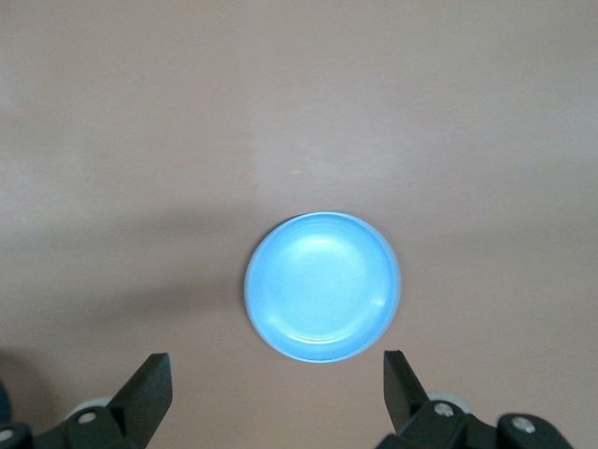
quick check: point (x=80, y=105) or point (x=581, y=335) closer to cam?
Point (x=80, y=105)

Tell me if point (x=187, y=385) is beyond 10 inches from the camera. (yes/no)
Yes

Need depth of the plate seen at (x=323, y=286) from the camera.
19.0 inches

